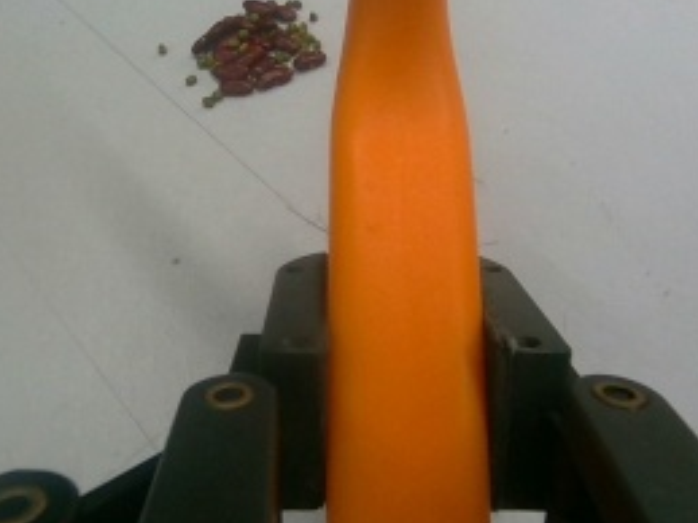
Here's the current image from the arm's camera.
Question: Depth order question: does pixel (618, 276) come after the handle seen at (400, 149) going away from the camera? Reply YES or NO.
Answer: YES

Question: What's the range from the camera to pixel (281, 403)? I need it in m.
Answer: approximately 0.077 metres

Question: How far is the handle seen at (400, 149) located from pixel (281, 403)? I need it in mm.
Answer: approximately 43 millimetres

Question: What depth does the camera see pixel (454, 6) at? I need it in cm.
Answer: approximately 29.2 centimetres

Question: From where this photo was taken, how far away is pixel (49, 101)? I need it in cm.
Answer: approximately 26.3 centimetres

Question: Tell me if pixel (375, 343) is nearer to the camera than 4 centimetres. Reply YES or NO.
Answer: NO

